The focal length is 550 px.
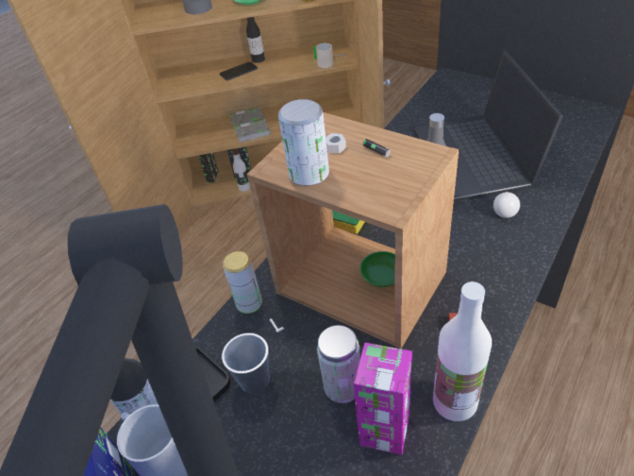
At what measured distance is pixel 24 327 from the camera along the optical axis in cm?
234.0

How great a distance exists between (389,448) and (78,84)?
1.648 metres

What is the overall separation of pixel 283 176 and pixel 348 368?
329 millimetres

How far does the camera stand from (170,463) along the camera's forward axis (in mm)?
838

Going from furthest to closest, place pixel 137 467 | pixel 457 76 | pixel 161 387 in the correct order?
pixel 457 76 > pixel 137 467 > pixel 161 387

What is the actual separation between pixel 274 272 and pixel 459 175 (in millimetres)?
542

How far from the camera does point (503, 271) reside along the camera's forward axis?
1.114m

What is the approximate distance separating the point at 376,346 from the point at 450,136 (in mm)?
818

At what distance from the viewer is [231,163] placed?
280.5cm

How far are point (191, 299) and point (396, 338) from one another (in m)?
1.512

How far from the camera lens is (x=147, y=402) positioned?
910 mm

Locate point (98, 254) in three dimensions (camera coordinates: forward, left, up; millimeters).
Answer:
(467, 181, -14)

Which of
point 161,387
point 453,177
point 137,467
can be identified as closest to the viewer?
point 161,387

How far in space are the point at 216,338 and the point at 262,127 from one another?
1693mm

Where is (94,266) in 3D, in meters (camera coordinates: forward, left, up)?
(0.466, 0.184, -0.024)

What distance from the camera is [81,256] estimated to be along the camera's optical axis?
0.467 meters

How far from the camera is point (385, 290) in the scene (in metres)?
1.097

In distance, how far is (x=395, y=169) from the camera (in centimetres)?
88.6

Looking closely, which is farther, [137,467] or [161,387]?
[137,467]

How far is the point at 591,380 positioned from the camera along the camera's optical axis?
1894 millimetres

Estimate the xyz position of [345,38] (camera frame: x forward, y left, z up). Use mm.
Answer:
(2550, -136, 932)
